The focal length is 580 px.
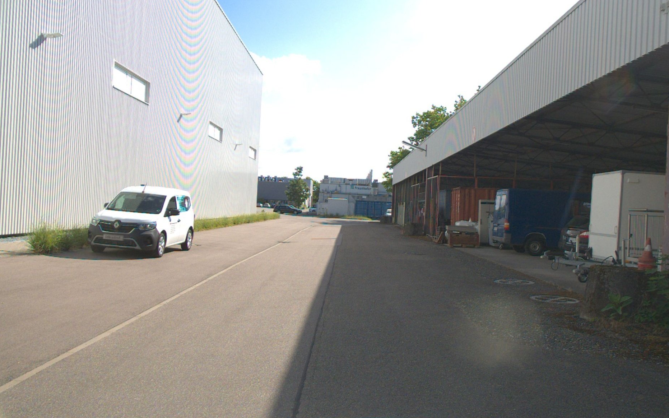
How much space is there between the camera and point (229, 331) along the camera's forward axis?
23.4ft

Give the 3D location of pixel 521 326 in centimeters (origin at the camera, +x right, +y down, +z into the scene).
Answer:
(246, 148, 761)

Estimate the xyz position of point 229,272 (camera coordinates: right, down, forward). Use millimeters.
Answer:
(-2403, 1398, 13343)

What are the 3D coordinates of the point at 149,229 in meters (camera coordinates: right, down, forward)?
(-4.71, 0.50, 14.83)

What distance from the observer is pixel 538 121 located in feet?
76.1

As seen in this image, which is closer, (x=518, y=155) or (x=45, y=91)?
(x=45, y=91)

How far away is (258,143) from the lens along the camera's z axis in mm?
60981

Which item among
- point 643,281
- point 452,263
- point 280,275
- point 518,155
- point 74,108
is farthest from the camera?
point 518,155

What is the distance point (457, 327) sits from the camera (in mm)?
7525

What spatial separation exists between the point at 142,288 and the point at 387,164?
62.5 m

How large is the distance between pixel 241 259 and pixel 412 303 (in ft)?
27.4

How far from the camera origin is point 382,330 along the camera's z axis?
720cm

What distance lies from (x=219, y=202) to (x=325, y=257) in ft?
90.2

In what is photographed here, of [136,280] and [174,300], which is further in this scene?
[136,280]

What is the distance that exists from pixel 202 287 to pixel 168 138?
21435 millimetres

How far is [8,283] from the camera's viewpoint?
9.84 metres

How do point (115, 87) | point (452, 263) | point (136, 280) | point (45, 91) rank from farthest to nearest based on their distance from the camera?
1. point (115, 87)
2. point (45, 91)
3. point (452, 263)
4. point (136, 280)

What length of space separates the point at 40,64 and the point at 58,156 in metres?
2.97

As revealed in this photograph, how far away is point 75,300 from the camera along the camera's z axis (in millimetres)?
8876

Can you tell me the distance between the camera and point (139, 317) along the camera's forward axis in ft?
26.5

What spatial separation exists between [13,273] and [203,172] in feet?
91.1

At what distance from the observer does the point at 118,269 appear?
12.7 meters

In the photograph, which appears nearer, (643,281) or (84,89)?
(643,281)
